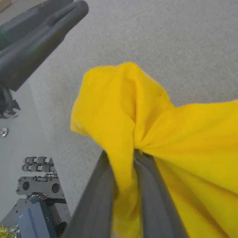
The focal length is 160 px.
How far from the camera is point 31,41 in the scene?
0.393ft

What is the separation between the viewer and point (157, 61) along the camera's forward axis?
20.6cm

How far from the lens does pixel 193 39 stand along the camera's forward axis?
0.655ft

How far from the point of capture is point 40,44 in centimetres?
12.2

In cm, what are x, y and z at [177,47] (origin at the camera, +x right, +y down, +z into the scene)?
(7.3, -8.9, 20.3)

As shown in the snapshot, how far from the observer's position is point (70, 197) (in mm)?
196

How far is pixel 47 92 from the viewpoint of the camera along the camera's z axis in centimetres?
26.4

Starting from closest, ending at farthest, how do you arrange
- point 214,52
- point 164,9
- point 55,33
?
point 55,33
point 214,52
point 164,9

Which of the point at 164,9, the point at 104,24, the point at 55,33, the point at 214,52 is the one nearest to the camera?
the point at 55,33

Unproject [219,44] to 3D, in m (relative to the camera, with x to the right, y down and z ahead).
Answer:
(0.117, -0.087, 0.187)

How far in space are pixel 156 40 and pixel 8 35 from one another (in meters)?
0.172

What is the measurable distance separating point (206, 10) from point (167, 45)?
0.071 meters

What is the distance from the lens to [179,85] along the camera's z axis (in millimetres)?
187

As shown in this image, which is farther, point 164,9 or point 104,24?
point 104,24

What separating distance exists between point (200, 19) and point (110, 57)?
0.413 feet

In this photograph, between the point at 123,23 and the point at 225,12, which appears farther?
the point at 123,23

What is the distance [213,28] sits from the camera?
196 mm

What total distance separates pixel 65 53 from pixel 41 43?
0.164 m

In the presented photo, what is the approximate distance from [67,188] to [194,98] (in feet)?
0.596

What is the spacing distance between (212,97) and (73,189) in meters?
0.191

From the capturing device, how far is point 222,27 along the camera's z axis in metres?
0.193

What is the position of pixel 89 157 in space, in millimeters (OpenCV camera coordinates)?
(-36, 47, 202)

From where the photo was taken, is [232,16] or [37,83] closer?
[232,16]
